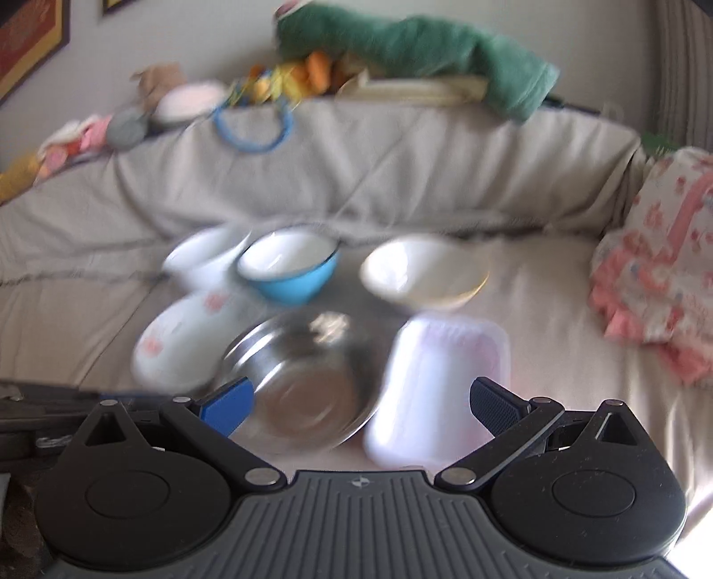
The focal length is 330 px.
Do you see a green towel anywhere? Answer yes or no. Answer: Yes.
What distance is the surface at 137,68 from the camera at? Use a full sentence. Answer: The distance between the camera and the surface at 137,68 comes out to 25.2 inches.
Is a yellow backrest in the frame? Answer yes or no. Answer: No.
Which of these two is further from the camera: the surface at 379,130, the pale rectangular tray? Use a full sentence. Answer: Measured from the camera, the farther of the surface at 379,130 and the pale rectangular tray is the surface at 379,130.
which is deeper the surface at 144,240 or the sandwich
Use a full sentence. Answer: The camera can't see the sandwich from here.
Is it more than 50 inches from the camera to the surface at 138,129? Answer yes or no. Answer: No.
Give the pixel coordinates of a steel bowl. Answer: 298,383
